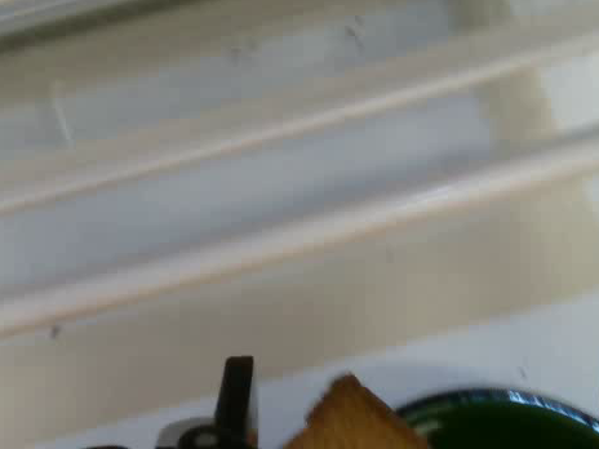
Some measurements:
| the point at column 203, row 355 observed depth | 404 millimetres |
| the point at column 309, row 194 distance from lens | 448 millimetres |
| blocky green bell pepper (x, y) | not in frame |
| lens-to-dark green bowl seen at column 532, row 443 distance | 357 millimetres |
